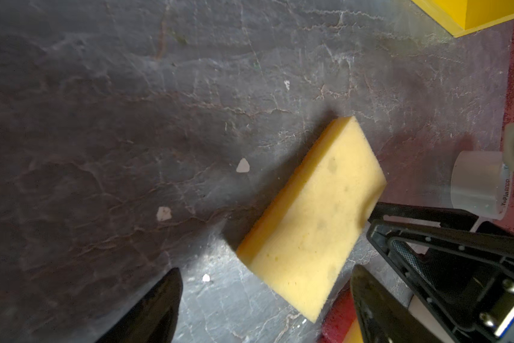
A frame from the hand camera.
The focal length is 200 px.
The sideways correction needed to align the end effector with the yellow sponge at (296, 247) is nineteen millimetres to the right.
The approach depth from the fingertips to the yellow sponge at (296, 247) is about twenty-six millimetres.
